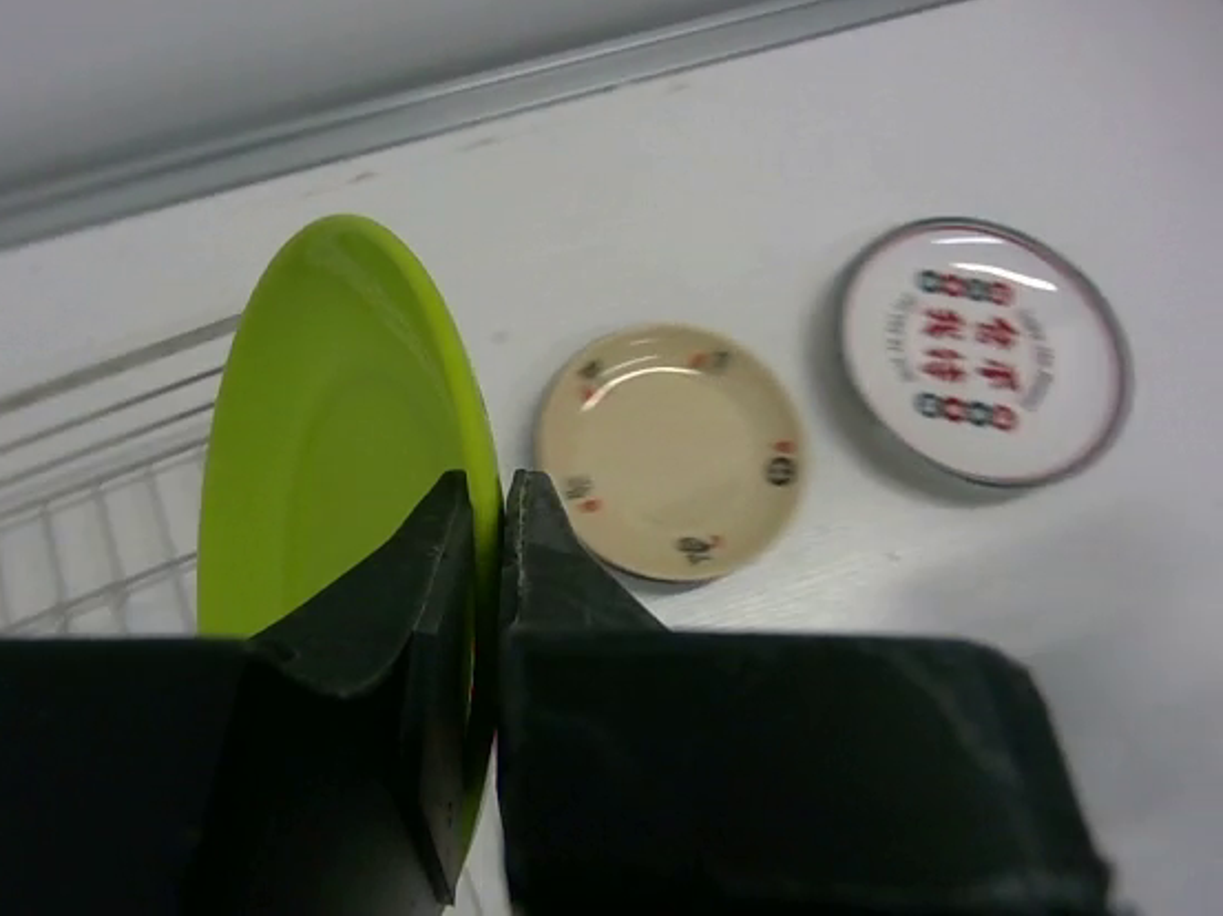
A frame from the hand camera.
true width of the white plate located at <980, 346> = 18cm
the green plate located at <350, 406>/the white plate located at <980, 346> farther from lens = the white plate
